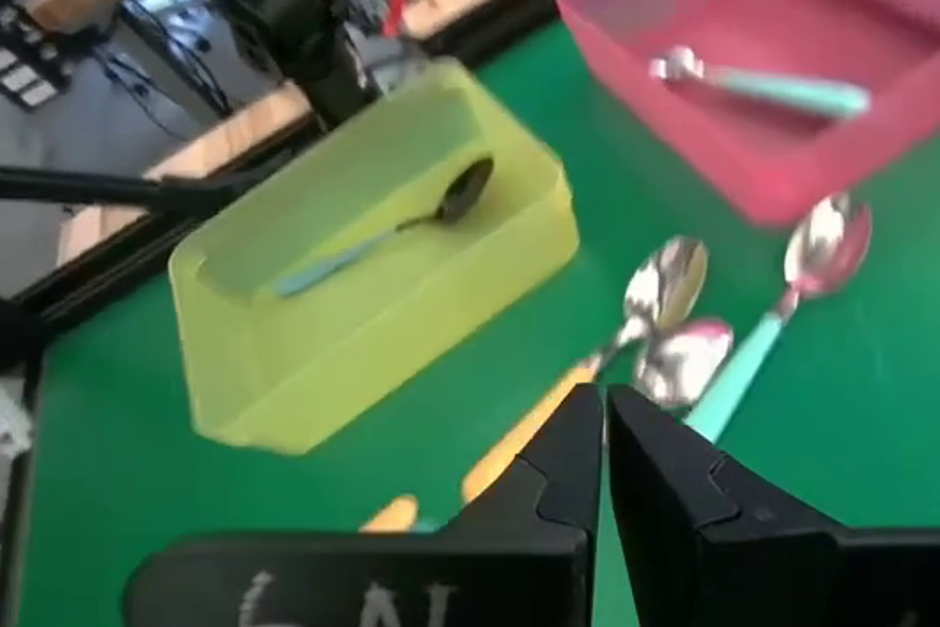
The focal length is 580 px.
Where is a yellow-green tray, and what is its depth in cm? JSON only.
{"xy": [331, 303], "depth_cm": 42.7}
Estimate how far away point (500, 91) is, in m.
0.500
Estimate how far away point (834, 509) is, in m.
0.256
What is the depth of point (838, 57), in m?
0.388
